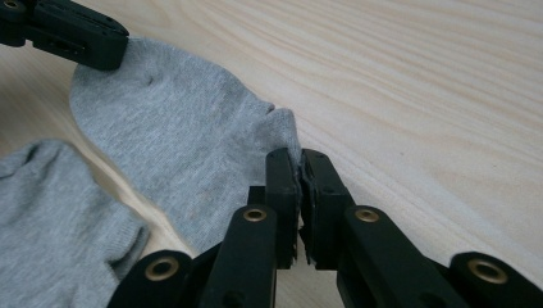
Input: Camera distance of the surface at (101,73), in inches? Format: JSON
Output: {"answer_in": 6.5}
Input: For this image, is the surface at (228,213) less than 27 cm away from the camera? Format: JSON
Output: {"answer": true}
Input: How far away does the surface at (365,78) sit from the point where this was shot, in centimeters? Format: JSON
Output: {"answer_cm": 16.3}
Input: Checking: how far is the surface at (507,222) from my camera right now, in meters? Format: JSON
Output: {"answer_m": 0.119}
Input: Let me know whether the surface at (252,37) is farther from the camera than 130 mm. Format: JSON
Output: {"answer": true}
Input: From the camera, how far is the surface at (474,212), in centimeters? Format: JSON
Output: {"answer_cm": 12.2}
